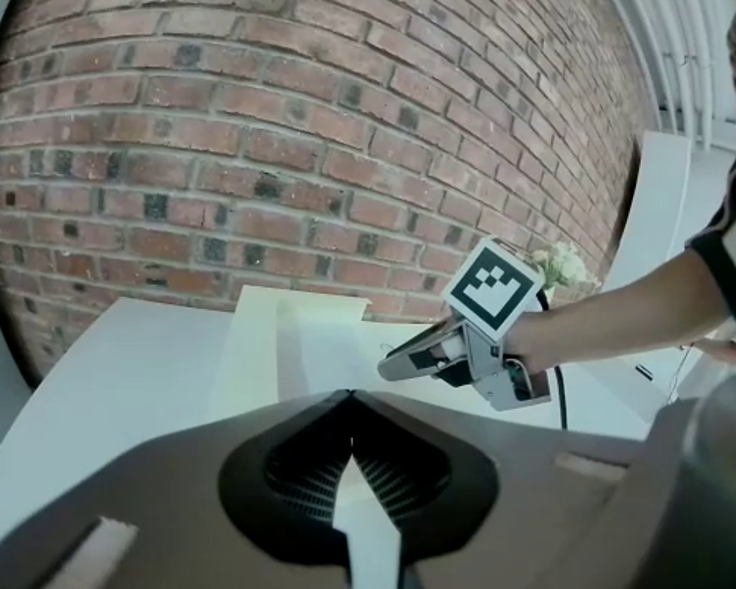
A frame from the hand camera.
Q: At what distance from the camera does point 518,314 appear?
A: 16.8 centimetres.
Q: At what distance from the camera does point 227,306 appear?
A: 37.2 centimetres.
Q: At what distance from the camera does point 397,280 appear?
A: 48.0 centimetres.
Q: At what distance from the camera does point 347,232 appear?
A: 39.0 centimetres.
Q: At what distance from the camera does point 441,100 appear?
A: 33.0 centimetres.
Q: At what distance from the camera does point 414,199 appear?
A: 40.6 centimetres.
